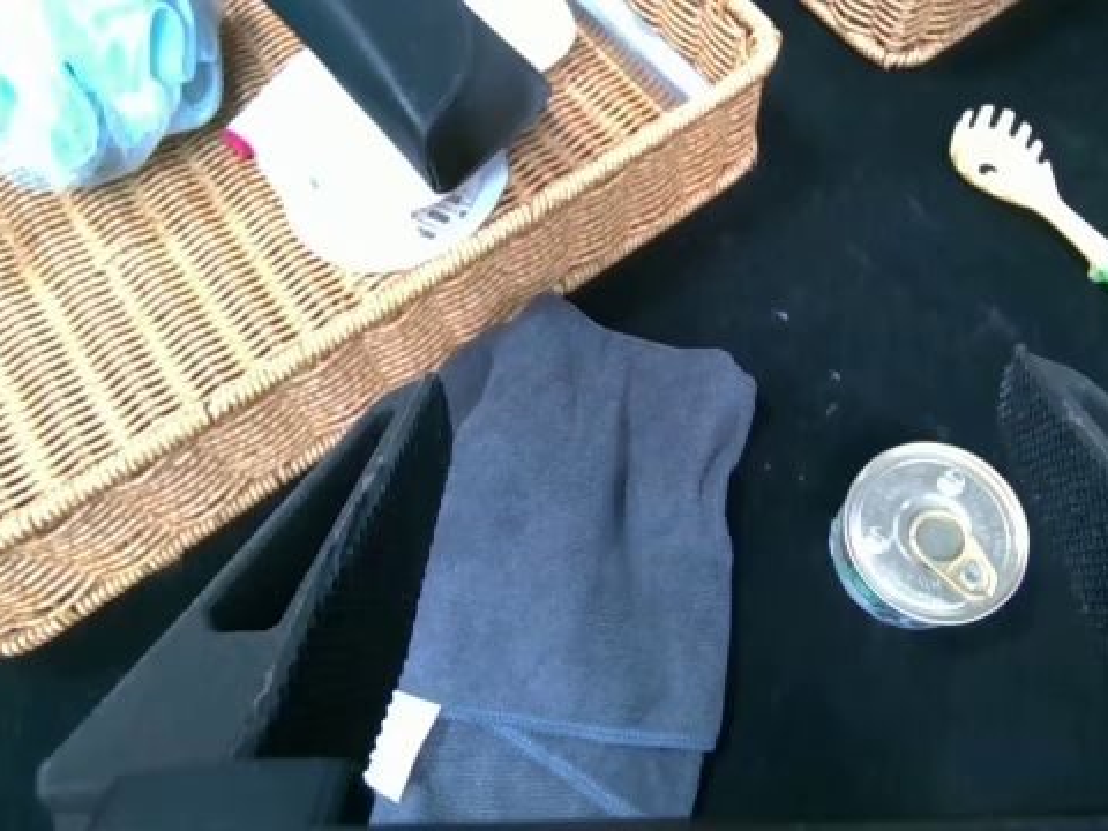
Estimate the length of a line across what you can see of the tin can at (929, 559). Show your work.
True size ≈ 6.6 cm
Endpoints: (929, 444), (929, 626)
Size in pixels = 626 − 444 = 182 px
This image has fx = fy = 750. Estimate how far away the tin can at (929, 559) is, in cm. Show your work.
Depth = focal length × true size / size in pixels = 750 × 6.6 / 182 = 27.2 cm
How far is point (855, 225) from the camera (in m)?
0.361
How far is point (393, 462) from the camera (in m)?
0.099
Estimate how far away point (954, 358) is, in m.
0.332
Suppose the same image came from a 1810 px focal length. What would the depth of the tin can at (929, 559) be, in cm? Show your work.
Depth = focal length × true size / size in pixels = 1810 × 6.6 / 182 = 65.6 cm
